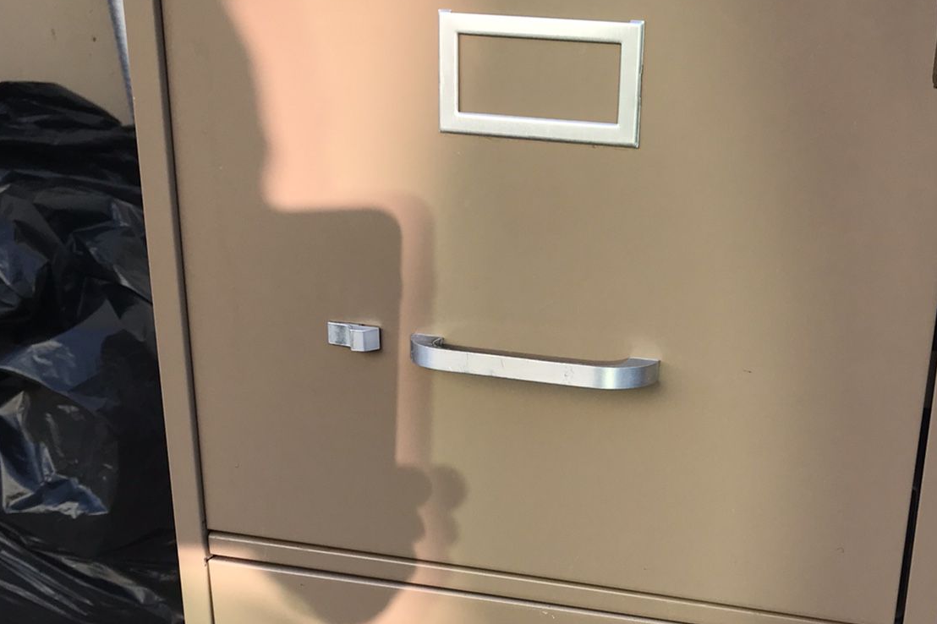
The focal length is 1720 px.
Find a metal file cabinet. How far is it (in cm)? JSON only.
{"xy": [570, 431], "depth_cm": 81.0}
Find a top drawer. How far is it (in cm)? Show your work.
Location: (567, 243)
Edges: (177, 133), (930, 347)
Apparent span = √((930 − 177)² + (347 − 133)²) = 783 px
Actual span ≈ 35.5 cm
Depth = focal length × actual span / apparent span = 1720 × 35.5 / 783 = 78.0 cm
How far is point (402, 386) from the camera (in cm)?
82.1
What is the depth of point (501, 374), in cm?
78.9
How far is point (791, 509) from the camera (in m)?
0.802
